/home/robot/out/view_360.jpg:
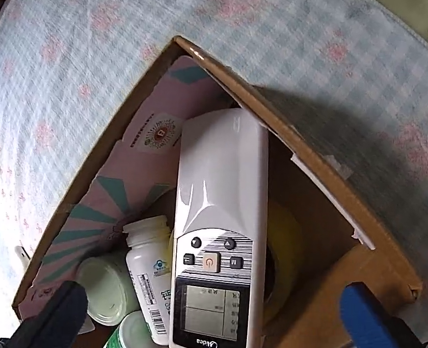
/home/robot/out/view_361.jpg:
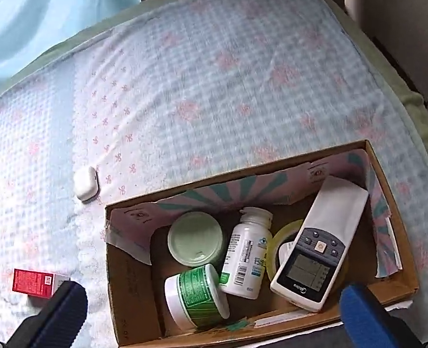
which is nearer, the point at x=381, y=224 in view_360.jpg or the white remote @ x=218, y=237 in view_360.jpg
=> the point at x=381, y=224 in view_360.jpg
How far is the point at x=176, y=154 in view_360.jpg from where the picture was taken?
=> 22.4 centimetres
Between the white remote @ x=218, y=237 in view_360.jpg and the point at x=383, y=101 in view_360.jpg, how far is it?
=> 14.9 centimetres
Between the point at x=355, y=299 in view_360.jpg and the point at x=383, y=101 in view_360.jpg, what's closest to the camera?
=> the point at x=355, y=299 in view_360.jpg
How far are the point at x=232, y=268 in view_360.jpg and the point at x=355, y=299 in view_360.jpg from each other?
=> 7.7 centimetres
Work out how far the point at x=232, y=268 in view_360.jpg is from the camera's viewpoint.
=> 16.0 centimetres
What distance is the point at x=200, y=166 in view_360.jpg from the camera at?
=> 18.6 centimetres
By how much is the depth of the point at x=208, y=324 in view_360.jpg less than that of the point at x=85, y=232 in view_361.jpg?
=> 30.3 centimetres
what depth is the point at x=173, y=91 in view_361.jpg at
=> 52.3 centimetres
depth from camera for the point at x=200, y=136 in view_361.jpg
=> 46.7 centimetres
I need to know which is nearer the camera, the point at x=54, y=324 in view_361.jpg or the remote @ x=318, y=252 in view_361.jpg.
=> the point at x=54, y=324 in view_361.jpg
